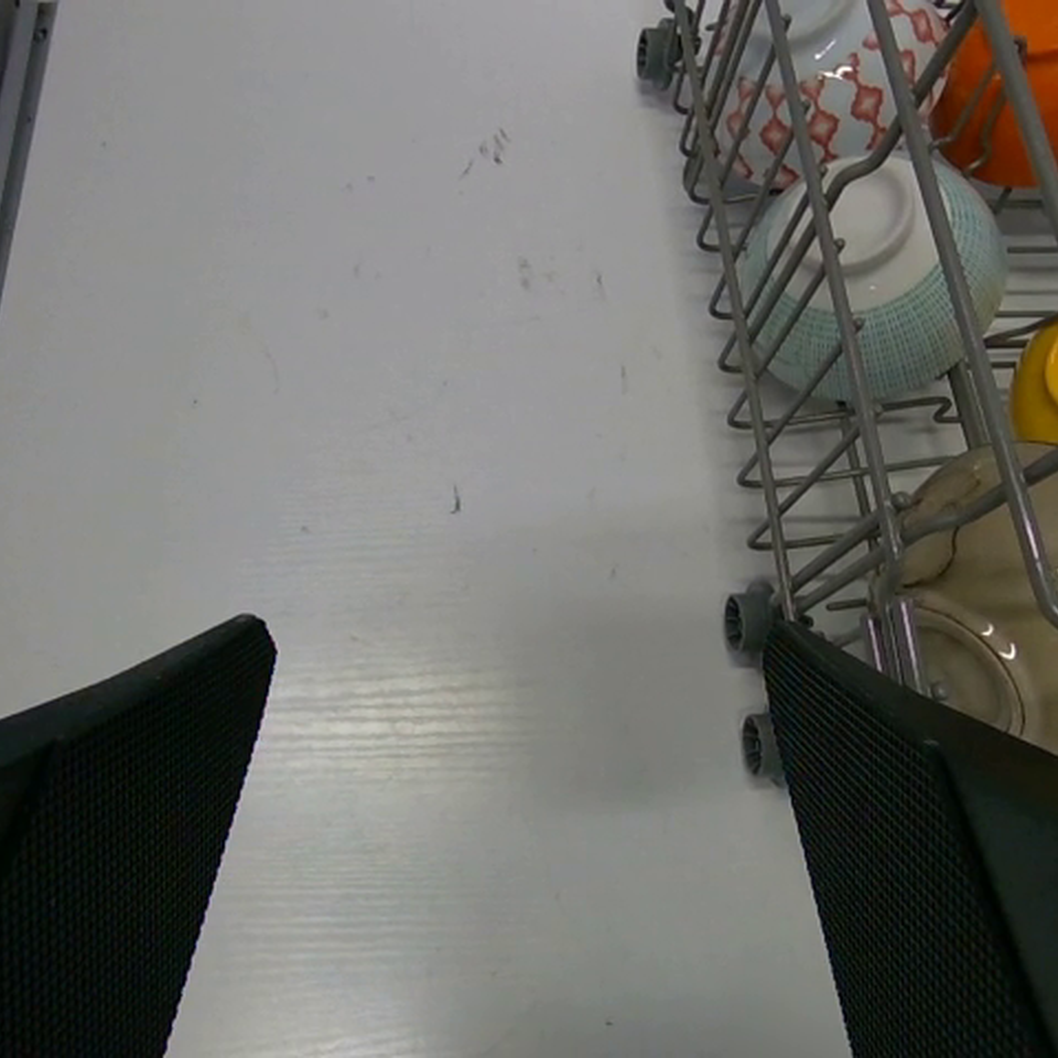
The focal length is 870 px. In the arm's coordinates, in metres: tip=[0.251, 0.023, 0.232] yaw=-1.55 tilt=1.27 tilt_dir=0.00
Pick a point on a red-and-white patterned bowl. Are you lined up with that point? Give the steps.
Red-and-white patterned bowl: at (832, 38)
Where the gripper would land, going straight down: (485, 781)
Offset right in the image: about 0.132 m
Offset up in the image: about 0.296 m
Image right, in the arm's axes = (cos(yaw), sin(yaw)) = (cos(-1.55), sin(-1.55)) = (0.021, -1.000)
Image up, in the arm's axes = (-sin(yaw), cos(yaw)) = (1.000, 0.021)
Move = offset right * image right + offset up * image up = 0.132 * (0.021, -1.000) + 0.296 * (1.000, 0.021) = (0.299, -0.126) m
Target = tip + move = (0.251, 0.023) + (0.299, -0.126) = (0.550, -0.103) m
Length of the move = sqrt(0.299^2 + (-0.126)^2) = 0.324 m
Lined up (within 0.02 m)? 0.324 >= 0.02, so no
